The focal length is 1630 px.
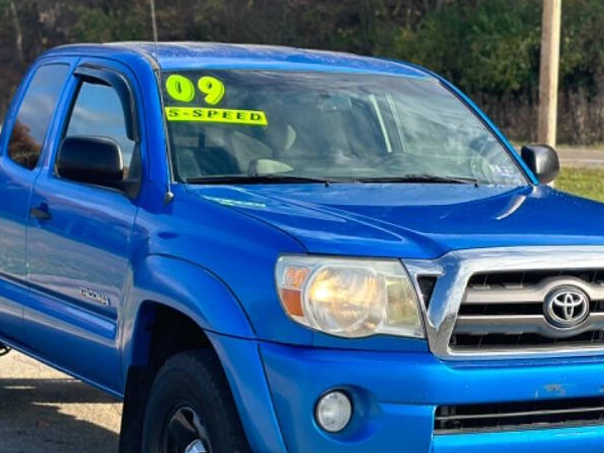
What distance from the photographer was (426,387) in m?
5.12

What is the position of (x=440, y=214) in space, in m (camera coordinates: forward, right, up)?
(5.75, 0.49, 0.04)

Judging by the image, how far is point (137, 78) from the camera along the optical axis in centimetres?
680

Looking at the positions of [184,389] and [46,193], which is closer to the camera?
[184,389]

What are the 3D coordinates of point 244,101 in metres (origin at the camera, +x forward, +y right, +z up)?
(6.70, -0.24, 0.51)

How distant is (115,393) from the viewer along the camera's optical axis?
21.0 feet

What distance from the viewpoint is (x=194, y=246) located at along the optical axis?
18.7 feet

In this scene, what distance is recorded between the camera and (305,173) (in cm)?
645

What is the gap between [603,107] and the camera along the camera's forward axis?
37642mm

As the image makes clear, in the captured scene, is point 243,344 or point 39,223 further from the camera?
point 39,223

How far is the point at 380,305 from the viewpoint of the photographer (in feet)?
17.1

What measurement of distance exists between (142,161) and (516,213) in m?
1.51

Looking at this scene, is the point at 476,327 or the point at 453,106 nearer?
the point at 476,327

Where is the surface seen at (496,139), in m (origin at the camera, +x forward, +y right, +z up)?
(7.17, 0.86, 0.38)

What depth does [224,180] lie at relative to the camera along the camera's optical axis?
6.31m

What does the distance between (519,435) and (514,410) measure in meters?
0.11

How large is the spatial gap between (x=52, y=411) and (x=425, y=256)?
13.5 ft

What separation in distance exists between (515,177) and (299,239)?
1875 mm

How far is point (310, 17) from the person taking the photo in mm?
52523

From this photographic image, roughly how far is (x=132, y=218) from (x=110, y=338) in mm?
480

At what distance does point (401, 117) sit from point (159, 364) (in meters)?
1.65
